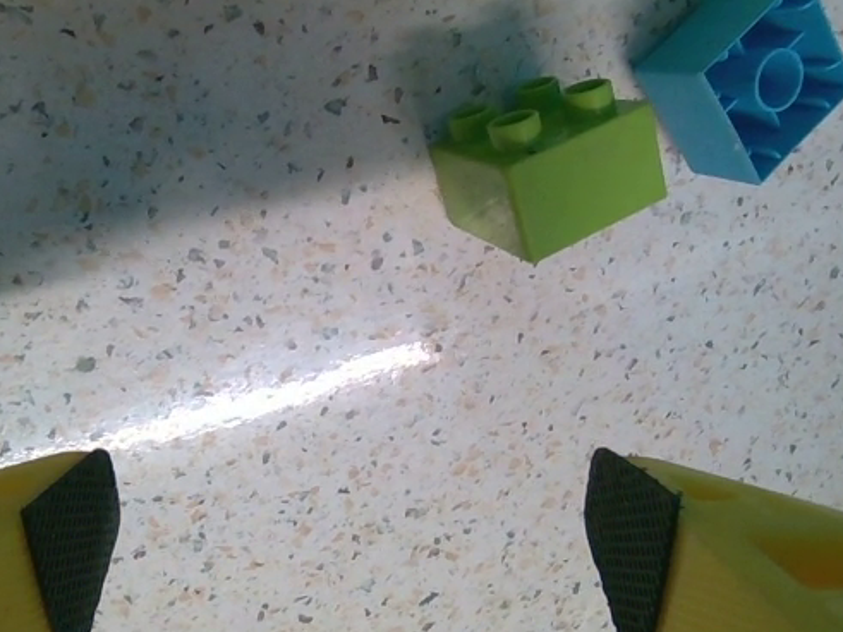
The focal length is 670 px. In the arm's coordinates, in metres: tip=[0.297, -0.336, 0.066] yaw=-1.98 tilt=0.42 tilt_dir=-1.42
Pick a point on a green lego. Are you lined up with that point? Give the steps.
Green lego: pixel (536, 176)
Going straight down, the gripper lands at: (263, 344)
Gap right in the picture ≈ 0.041 m
Gap up in the picture ≈ 0.039 m
Picture right, in the arm's axes = (cos(yaw), sin(yaw)) = (cos(-1.98), sin(-1.98)) = (-0.398, -0.917)
Picture up, in the arm's axes = (-sin(yaw), cos(yaw)) = (0.917, -0.398)
Move = gap right × picture right + gap up × picture up = 0.041 × (-0.398, -0.917) + 0.039 × (0.917, -0.398) = (0.019, -0.053) m
Target = tip + move = (0.297, -0.336) + (0.019, -0.053) = (0.316, -0.389) m
Distance to move = √(0.019² + (-0.053)²) = 0.056 m
Lined up (within 0.02 m)? 0.056 ≥ 0.02, so no
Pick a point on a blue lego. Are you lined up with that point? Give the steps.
Blue lego: pixel (752, 71)
Going straight down, the gripper lands at: (263, 344)
Gap right in the picture ≈ 0.099 m
Gap up in the picture ≈ 0.056 m
Picture right, in the arm's axes = (cos(yaw), sin(yaw)) = (cos(-1.98), sin(-1.98)) = (-0.398, -0.917)
Picture up, in the arm's axes = (-sin(yaw), cos(yaw)) = (0.917, -0.398)
Move = gap right × picture right + gap up × picture up = 0.099 × (-0.398, -0.917) + 0.056 × (0.917, -0.398) = (0.012, -0.113) m
Target = tip + move = (0.297, -0.336) + (0.012, -0.113) = (0.309, -0.449) m
Distance to move = √(0.012² + (-0.113)²) = 0.114 m
Lined up (within 0.02 m)? 0.114 ≥ 0.02, so no
